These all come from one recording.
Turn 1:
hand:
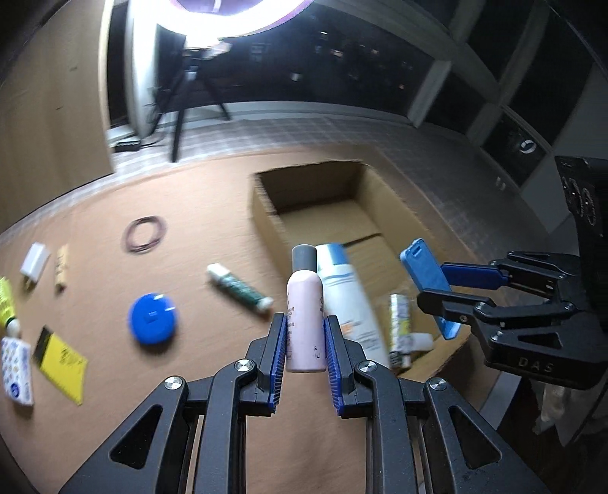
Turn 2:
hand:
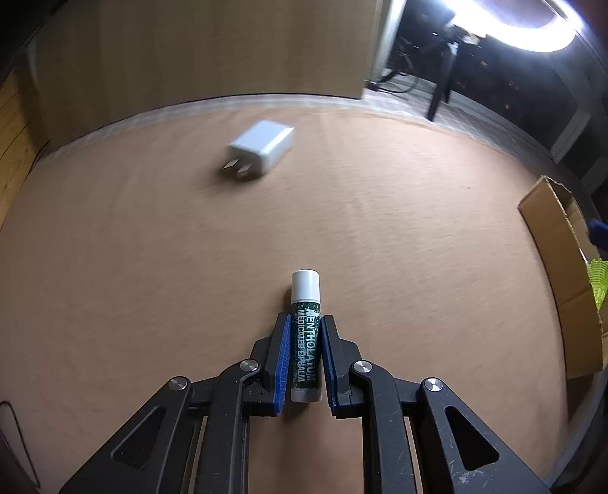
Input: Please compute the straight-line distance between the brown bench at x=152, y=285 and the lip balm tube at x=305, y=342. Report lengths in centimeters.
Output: 10.5
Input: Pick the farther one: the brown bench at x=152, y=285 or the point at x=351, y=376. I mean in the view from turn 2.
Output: brown bench at x=152, y=285
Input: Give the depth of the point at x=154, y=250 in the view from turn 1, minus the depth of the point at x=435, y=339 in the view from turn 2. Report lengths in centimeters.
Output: 9.5
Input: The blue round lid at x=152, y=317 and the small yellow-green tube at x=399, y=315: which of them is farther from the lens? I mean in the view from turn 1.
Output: small yellow-green tube
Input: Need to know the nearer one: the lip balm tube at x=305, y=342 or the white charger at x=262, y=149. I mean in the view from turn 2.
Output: lip balm tube
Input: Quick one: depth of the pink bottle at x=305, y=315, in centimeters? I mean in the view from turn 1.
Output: 11.1
